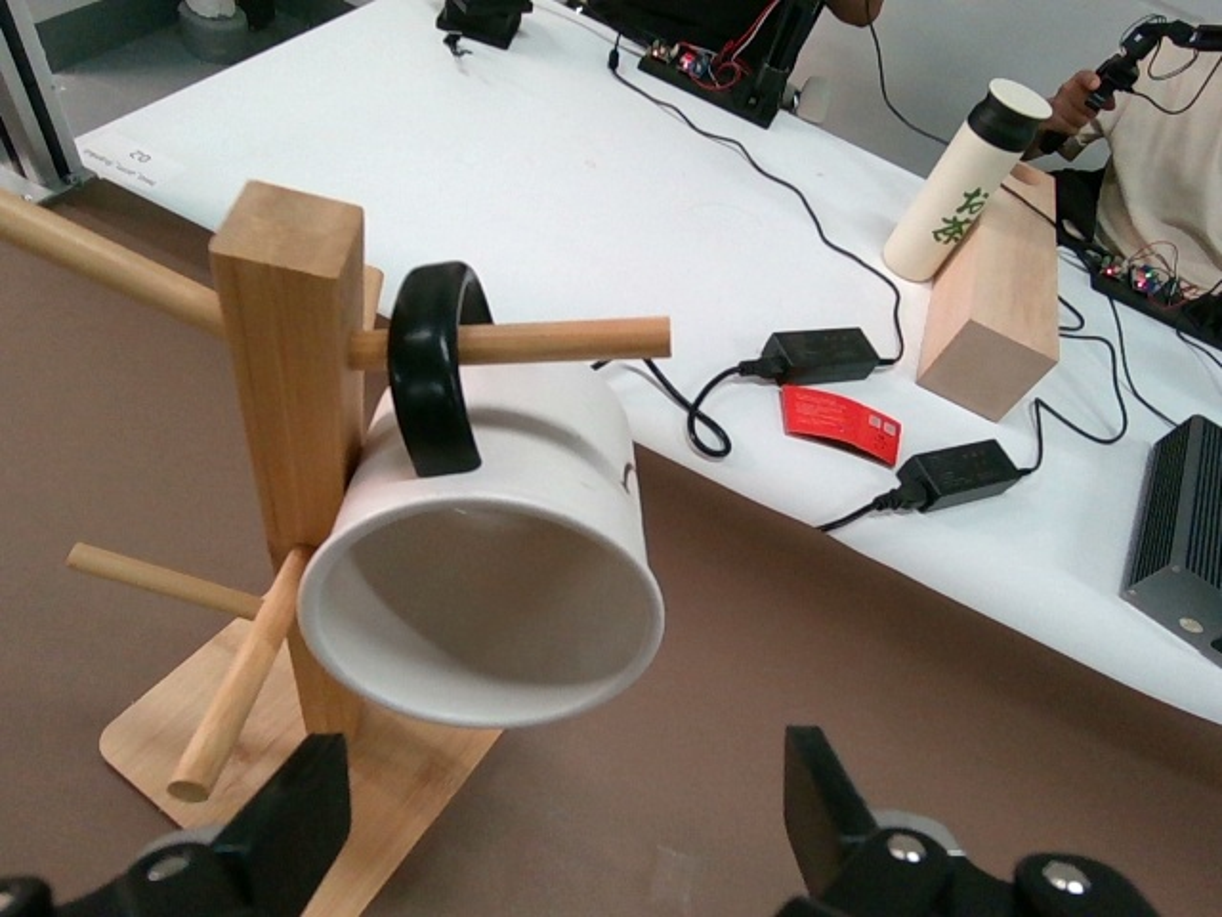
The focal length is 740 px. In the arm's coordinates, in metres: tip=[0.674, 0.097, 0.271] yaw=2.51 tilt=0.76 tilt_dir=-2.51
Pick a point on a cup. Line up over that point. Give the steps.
Cup: pixel (485, 597)
Where the gripper would land: (458, 893)
Offset right in the image ≈ -0.017 m, ignoring height (the point only appears right of the landing spot because of the viewpoint)
Offset up in the image ≈ 0.062 m
Image right, in the arm's axes = (cos(yaw), sin(yaw)) = (cos(2.51), sin(2.51)) = (-0.807, 0.590)
Image up, in the arm's axes = (-sin(yaw), cos(yaw)) = (-0.590, -0.807)
Move = offset right × image right + offset up × image up = -0.017 × (-0.807, 0.590) + 0.062 × (-0.590, -0.807) = (-0.023, -0.060) m
Target = tip + move = (0.674, 0.097) + (-0.023, -0.060) = (0.651, 0.037) m
Distance to move = √((-0.023)² + (-0.060)²) = 0.064 m
Lined up before moving (within 0.02 m)? 0.064 ≥ 0.02, so no
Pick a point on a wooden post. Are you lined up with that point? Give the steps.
Wooden post: pixel (287, 249)
Where the gripper would land: (458, 893)
Offset right in the image ≈ -0.073 m
Offset up in the image ≈ 0.080 m
Image right, in the arm's axes = (cos(yaw), sin(yaw)) = (cos(2.51), sin(2.51)) = (-0.807, 0.590)
Image up, in the arm's axes = (-sin(yaw), cos(yaw)) = (-0.590, -0.807)
Move = offset right × image right + offset up × image up = -0.073 × (-0.807, 0.590) + 0.080 × (-0.590, -0.807) = (0.012, -0.108) m
Target = tip + move = (0.674, 0.097) + (0.012, -0.108) = (0.686, -0.011) m
Distance to move = √(0.012² + (-0.108)²) = 0.109 m
Lined up (within 0.02 m)? 0.109 ≥ 0.02, so no
